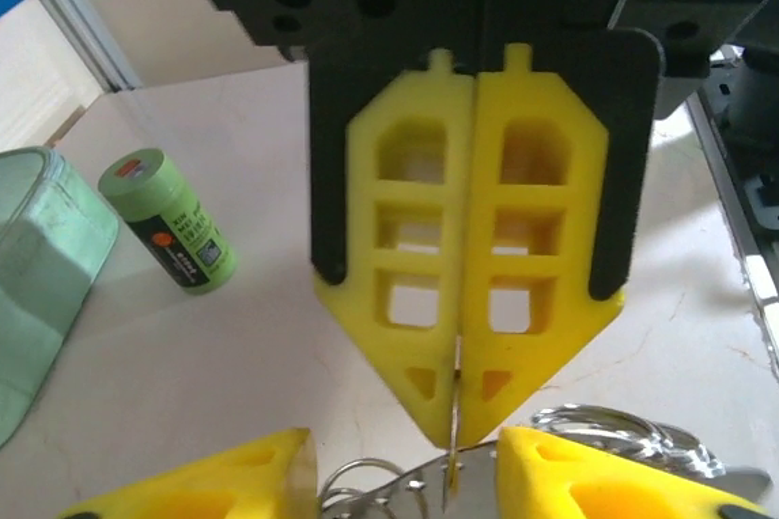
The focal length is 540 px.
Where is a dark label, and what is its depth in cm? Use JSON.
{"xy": [155, 234], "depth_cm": 36.8}
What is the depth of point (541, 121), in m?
0.077
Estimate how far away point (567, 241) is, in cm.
8.0
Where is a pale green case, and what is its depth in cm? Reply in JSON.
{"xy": [37, 231], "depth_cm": 40.5}
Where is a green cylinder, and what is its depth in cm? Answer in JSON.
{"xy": [143, 184], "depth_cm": 34.5}
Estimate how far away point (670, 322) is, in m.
0.307
